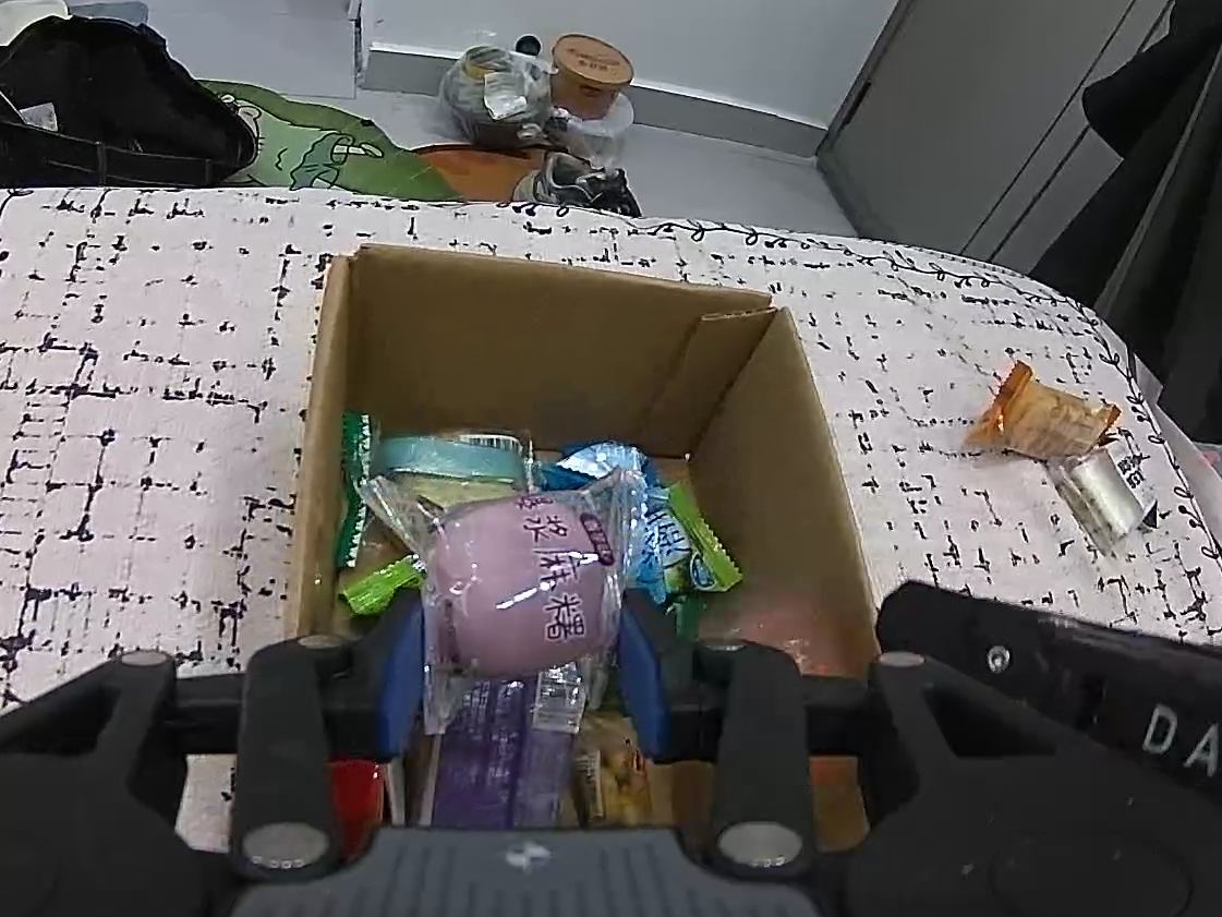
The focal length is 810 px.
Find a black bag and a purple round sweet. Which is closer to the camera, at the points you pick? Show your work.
Black bag: at (86, 101), depth ~ 80.2 cm
Purple round sweet: at (517, 569), depth ~ 14.3 cm
Depths: 14.3 < 80.2
Closer to the camera: purple round sweet
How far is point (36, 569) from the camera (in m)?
0.247
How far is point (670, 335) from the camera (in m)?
0.285
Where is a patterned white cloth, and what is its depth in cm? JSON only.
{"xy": [32, 466], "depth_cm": 27.1}
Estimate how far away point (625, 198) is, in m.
1.064
